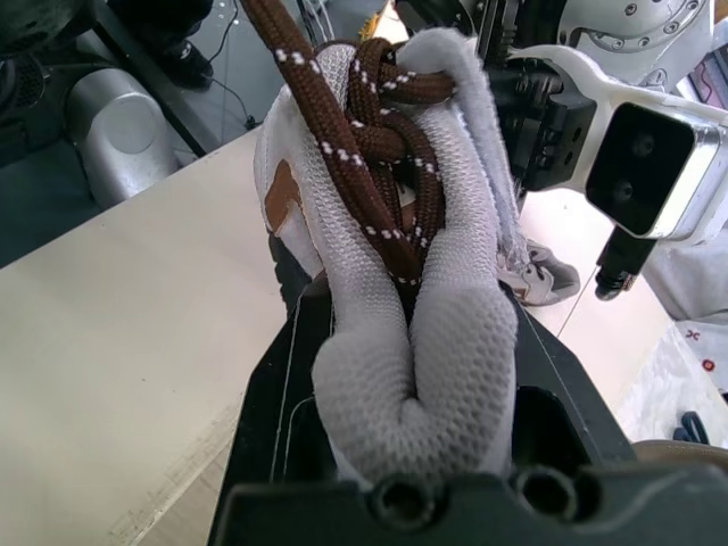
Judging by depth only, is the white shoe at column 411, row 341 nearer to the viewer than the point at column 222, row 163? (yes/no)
Yes.
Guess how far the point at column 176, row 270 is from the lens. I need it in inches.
12.8 inches.
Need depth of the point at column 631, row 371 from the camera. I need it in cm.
60.3 centimetres.
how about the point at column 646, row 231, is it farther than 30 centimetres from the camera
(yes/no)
No.
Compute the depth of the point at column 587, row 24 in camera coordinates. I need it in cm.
20.8 centimetres.
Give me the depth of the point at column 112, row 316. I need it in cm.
29.4 centimetres.
